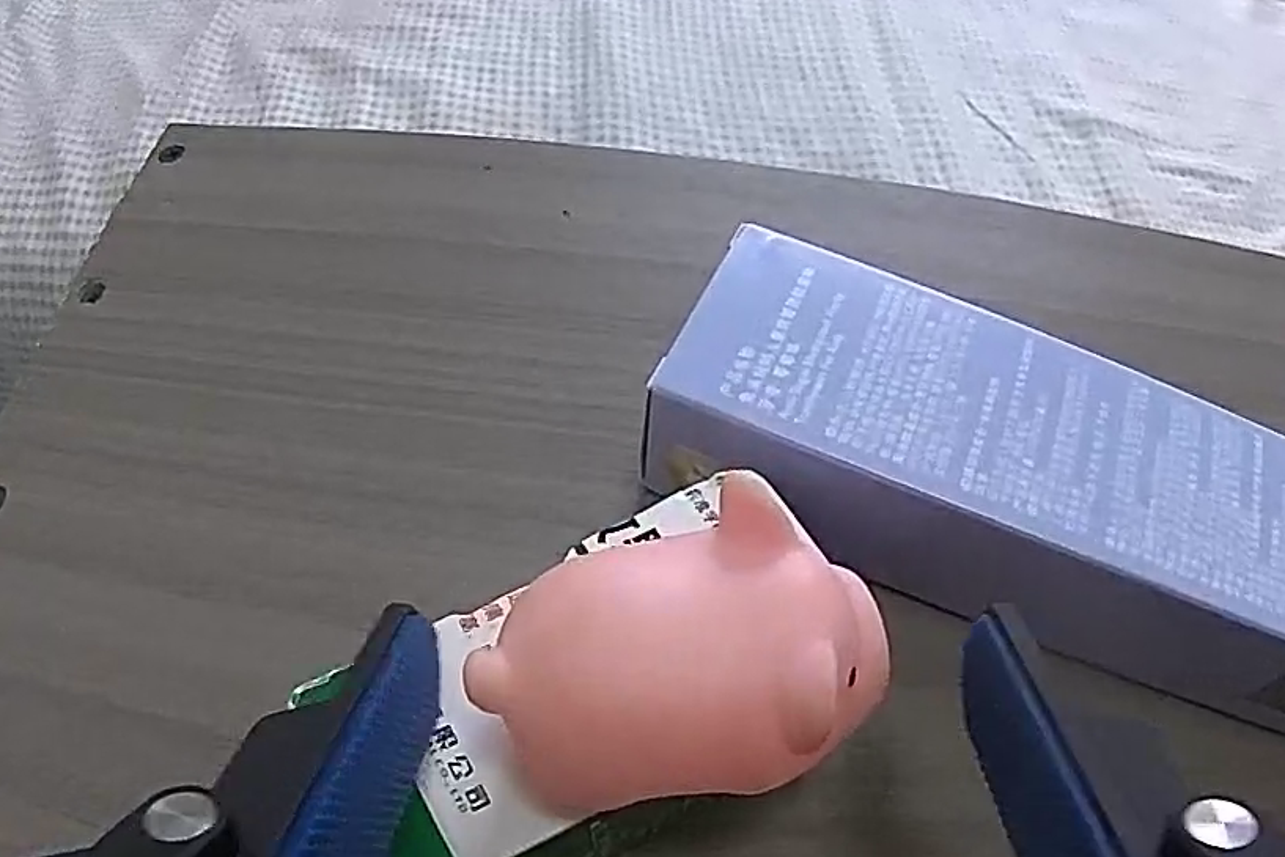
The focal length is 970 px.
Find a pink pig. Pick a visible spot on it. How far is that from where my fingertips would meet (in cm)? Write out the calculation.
Where the fingertips would meet: at (696, 655), depth ≈ 13.1 cm
Pink pig: at (706, 661), depth ≈ 10.2 cm
Forward = object depth - fingertip depth = 10.2 - 13.1 = -2.9 cm
Right of the fingertips ≈ 0.1 cm
Down from the fingertips ≈ -0.7 cm
Distance = √(forward² + right² + down²) = √((-2.9)² + 0.1² + (-0.7)²) = 3.0 cm
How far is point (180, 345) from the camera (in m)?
0.19
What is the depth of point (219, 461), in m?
0.17
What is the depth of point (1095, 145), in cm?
40.9
